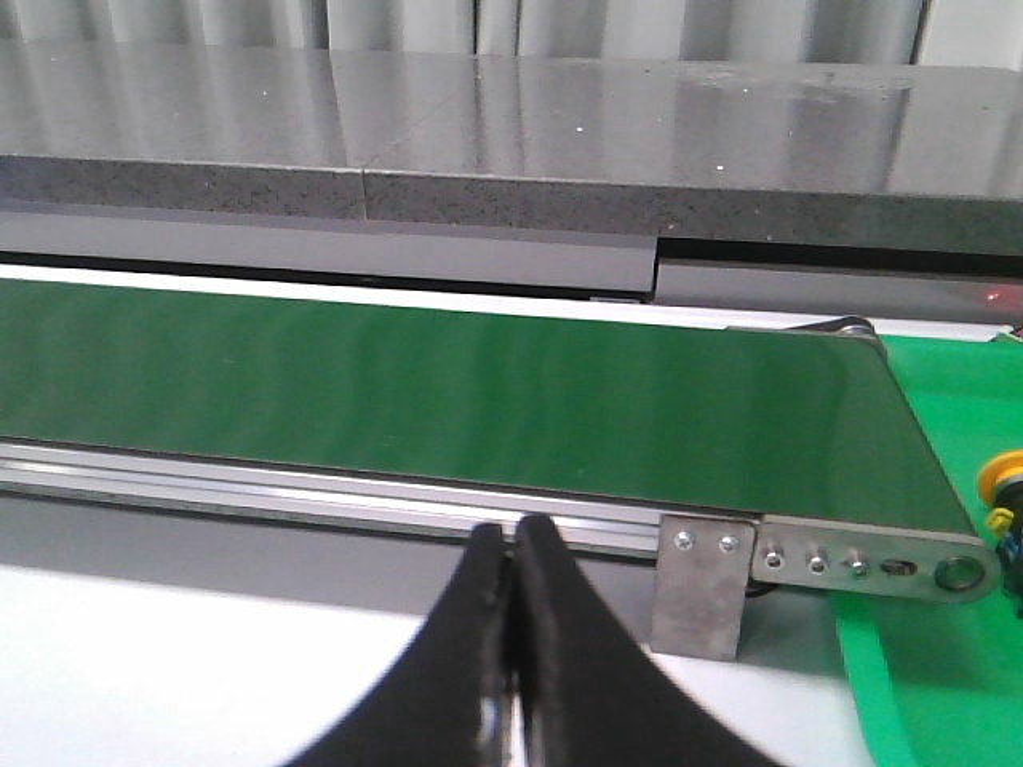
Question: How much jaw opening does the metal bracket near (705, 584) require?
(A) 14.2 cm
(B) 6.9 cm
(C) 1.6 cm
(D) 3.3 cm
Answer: D

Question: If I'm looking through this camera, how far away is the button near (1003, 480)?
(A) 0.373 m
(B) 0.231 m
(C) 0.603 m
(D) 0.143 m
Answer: A

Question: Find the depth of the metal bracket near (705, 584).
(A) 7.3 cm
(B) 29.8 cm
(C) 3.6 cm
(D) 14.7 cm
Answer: B

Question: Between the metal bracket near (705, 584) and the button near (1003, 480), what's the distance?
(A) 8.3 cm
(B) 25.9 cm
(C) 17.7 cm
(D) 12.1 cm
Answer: C

